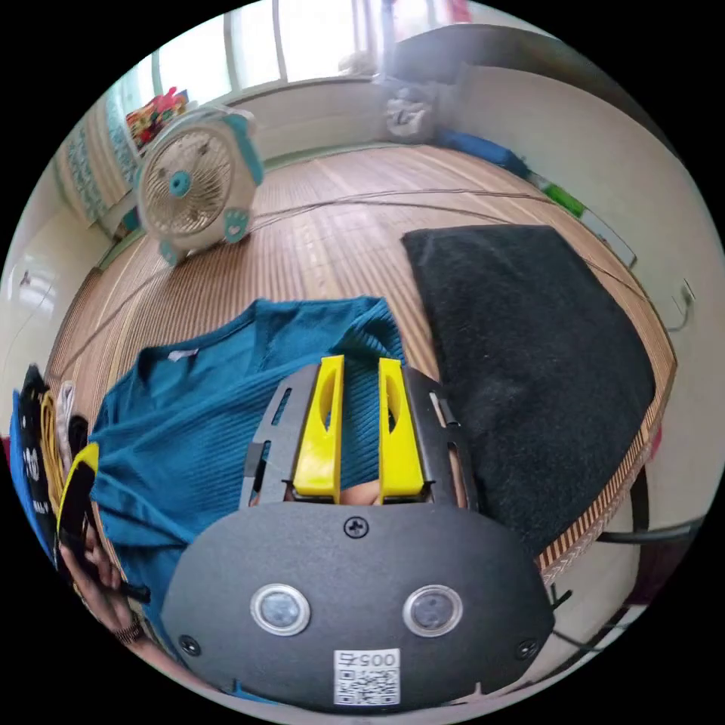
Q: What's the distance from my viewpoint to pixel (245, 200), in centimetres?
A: 29.3
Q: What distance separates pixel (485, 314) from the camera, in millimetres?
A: 180
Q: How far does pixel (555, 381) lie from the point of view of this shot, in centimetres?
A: 15.4
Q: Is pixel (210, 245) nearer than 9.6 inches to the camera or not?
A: No
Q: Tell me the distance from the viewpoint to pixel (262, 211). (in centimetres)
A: 41.2
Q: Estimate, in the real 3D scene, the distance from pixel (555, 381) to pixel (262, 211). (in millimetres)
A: 655
